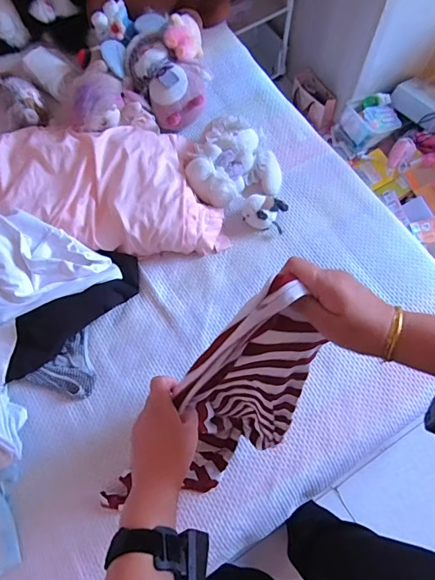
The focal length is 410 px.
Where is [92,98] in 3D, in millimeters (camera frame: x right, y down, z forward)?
(-286, -438, 935)

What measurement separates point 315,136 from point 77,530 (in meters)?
1.087

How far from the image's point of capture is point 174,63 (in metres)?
1.080

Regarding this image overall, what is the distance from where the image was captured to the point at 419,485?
1.285 m

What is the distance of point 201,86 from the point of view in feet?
3.636

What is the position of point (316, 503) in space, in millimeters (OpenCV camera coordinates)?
(287, 620, 1188)

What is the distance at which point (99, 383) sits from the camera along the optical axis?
0.908m

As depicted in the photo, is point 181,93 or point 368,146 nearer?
point 181,93

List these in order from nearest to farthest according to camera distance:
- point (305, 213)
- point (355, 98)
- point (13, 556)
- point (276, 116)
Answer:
point (13, 556), point (305, 213), point (276, 116), point (355, 98)

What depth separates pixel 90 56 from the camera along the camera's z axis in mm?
1110

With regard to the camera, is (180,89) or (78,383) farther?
(180,89)

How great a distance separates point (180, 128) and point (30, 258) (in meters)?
0.515

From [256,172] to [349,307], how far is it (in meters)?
0.750

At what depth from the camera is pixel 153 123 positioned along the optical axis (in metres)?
1.052

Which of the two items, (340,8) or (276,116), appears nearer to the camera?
(276,116)

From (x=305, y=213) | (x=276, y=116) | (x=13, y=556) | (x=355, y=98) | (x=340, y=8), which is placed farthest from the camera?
(x=355, y=98)

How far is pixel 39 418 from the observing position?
0.879 m

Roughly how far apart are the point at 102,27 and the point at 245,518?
1260 millimetres

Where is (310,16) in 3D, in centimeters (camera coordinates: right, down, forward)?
(34.7, -101.9, 152.4)

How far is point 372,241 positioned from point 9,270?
841 millimetres

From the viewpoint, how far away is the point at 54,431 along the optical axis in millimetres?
868

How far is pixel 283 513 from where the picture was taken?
2.723 feet

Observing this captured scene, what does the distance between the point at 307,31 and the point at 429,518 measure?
1.751 m
